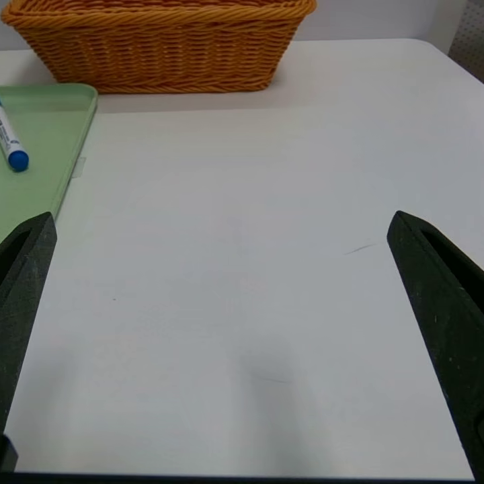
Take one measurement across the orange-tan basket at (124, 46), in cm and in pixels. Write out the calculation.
Physical size ≈ 24.4 cm
Opposite edges: (30, 46), (287, 46)
Size in pixels = 287 - 30 = 257 px
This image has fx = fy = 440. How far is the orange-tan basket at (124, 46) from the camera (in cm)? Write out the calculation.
Distance = focal length · physical size / size in pixels = 440 · 24.4 / 257 = 41.8 cm
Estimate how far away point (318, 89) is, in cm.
45.6
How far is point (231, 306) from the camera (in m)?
0.24
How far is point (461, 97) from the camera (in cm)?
43.5
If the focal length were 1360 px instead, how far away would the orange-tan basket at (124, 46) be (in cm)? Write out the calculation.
Distance = focal length · physical size / size in pixels = 1360 · 24.4 / 257 = 129.1 cm
